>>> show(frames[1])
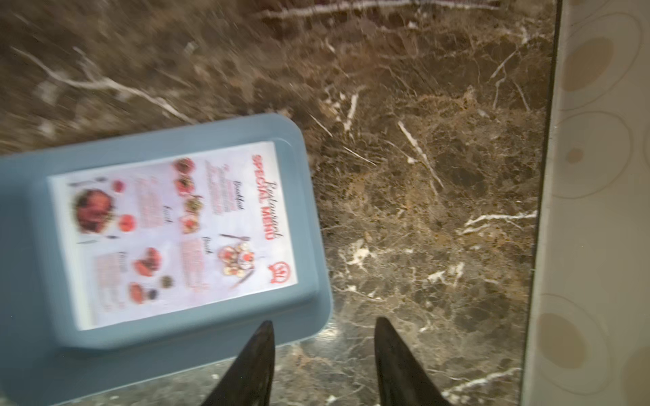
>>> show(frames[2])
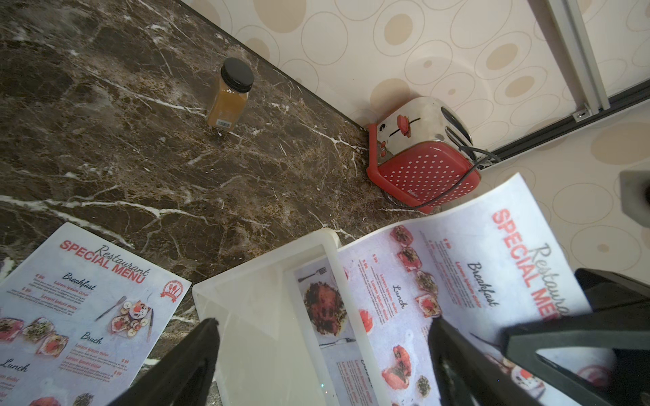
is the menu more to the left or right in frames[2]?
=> left
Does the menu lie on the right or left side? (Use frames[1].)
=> left
